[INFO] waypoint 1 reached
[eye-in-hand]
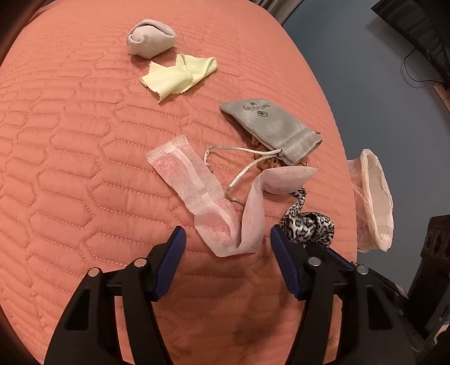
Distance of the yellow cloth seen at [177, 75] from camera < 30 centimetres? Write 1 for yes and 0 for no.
1
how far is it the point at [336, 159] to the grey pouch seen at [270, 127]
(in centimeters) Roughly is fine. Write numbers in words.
Fifteen centimetres
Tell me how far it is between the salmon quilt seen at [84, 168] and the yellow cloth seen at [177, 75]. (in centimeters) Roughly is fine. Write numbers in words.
Eleven centimetres
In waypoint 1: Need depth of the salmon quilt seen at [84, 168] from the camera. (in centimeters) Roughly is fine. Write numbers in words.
Ten centimetres
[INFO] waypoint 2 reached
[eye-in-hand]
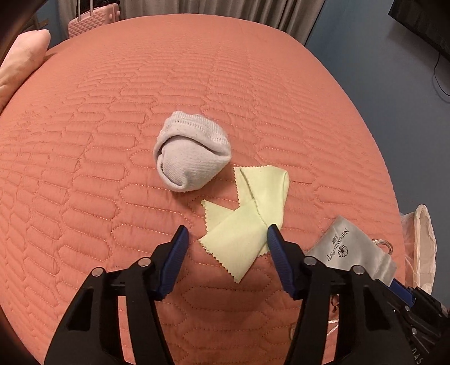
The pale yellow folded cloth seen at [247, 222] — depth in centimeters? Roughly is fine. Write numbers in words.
Thirteen centimetres
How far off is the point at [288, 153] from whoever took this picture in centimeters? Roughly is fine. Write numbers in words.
Eighteen centimetres
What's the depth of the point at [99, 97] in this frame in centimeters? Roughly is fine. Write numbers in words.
Eighteen centimetres
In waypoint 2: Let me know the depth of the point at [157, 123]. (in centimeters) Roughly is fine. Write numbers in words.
Seventeen centimetres
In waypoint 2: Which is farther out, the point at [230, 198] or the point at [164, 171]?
The point at [230, 198]
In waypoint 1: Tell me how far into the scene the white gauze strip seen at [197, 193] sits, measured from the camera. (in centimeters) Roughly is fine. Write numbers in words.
Thirteen centimetres
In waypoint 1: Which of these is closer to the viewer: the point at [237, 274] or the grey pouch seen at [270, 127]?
The point at [237, 274]
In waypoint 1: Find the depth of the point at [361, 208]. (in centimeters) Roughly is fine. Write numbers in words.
Twenty-four centimetres
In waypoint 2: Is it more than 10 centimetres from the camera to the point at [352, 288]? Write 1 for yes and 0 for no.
0
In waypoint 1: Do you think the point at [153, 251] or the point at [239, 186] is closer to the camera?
The point at [153, 251]
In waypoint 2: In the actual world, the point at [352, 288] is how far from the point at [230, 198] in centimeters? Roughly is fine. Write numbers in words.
Eleven centimetres
